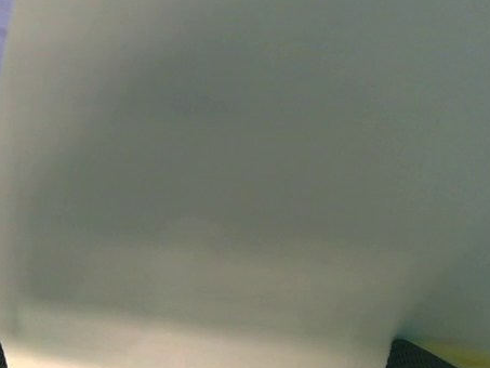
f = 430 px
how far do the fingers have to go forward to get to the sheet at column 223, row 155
1.6 cm

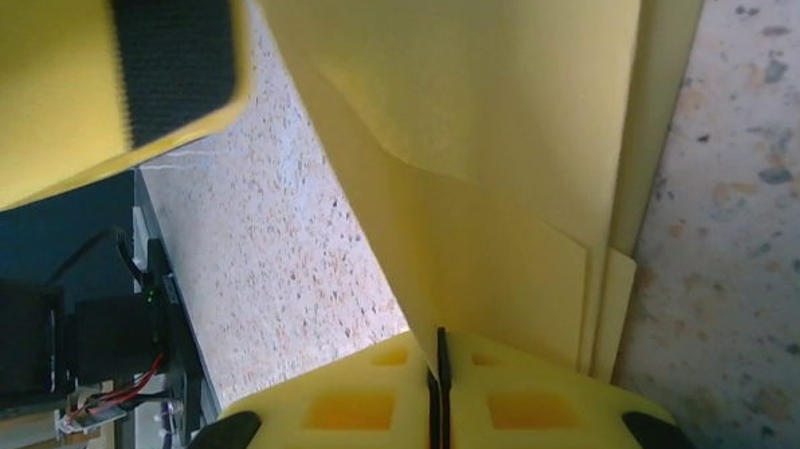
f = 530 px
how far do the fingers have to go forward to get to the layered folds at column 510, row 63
1.4 cm

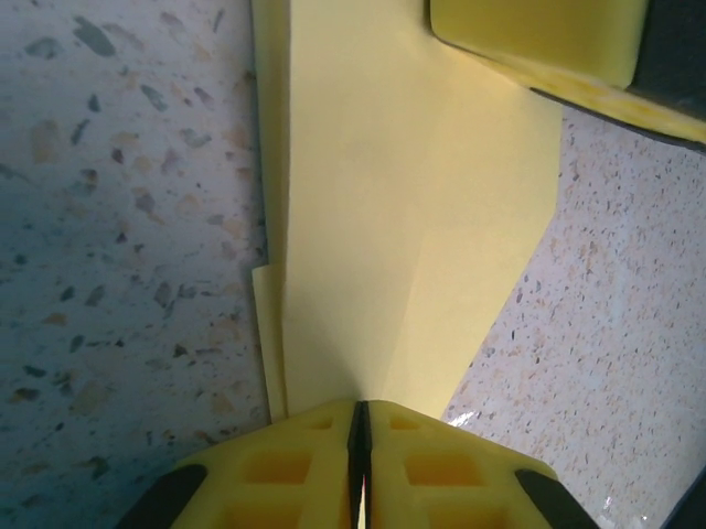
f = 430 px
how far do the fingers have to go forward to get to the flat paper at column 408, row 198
2.0 cm

